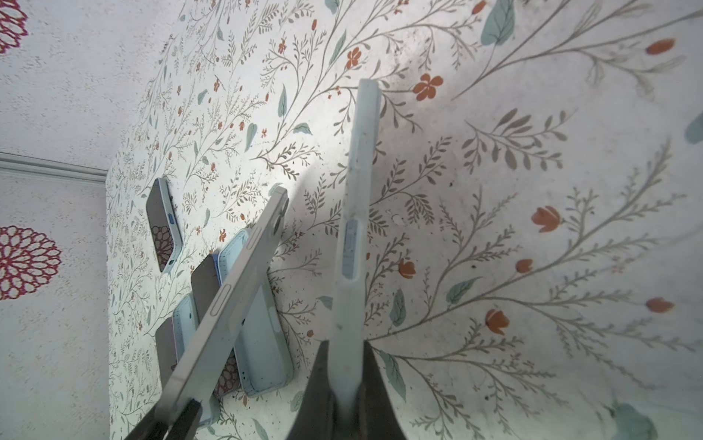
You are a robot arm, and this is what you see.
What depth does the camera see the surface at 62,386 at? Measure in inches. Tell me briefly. Roughly 22.0 inches.
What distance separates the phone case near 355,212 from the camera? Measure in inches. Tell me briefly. The phone case near 355,212 sits about 3.7 inches away.
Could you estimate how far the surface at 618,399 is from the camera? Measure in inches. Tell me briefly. 4.4 inches.
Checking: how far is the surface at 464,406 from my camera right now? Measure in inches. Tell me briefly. The surface at 464,406 sits about 5.8 inches away.
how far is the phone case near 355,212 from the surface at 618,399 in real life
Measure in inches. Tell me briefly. 5.5 inches or so.
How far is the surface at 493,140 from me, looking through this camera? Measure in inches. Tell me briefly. Looks like 5.7 inches.
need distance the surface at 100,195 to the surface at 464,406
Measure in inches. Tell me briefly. Straight line: 40.9 inches.
